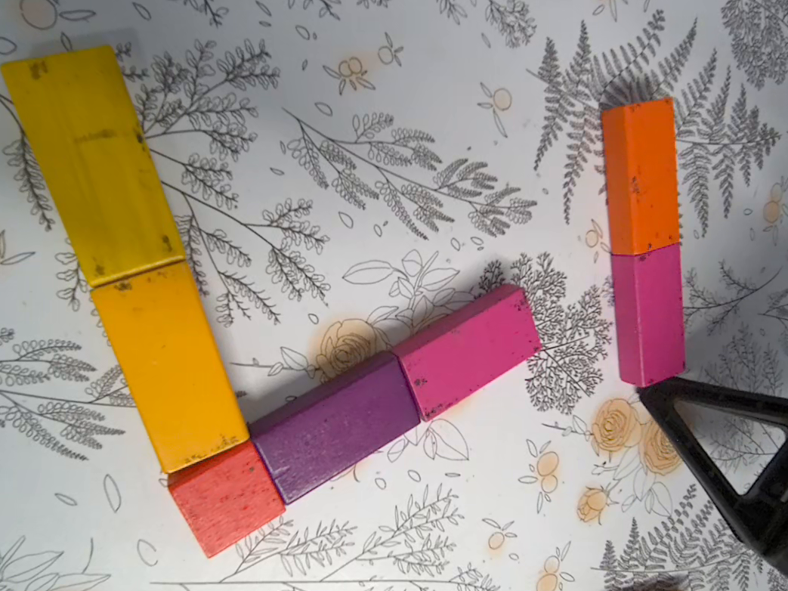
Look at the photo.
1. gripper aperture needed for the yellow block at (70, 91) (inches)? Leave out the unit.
1.1
